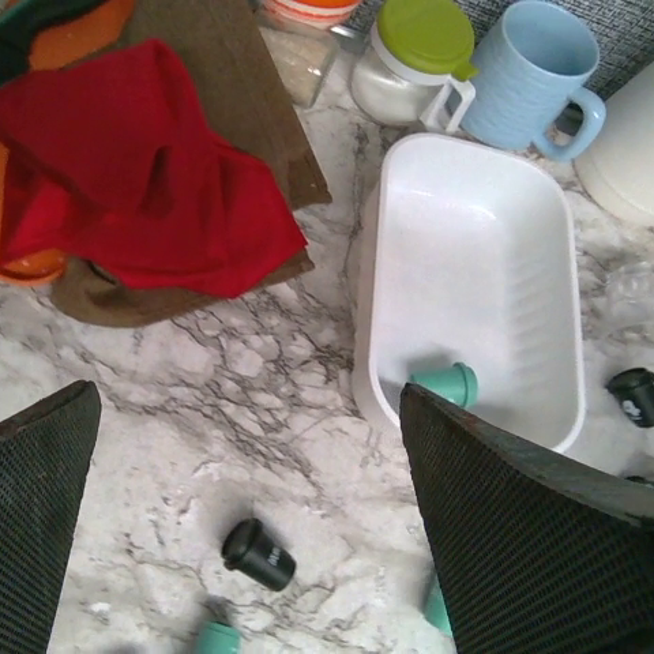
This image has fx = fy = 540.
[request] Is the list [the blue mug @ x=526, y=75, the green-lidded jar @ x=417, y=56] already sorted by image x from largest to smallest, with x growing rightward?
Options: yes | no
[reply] yes
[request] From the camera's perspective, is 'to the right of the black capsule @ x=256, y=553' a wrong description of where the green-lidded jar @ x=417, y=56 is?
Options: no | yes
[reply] no
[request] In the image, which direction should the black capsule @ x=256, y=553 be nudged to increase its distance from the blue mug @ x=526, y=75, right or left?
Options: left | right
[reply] left
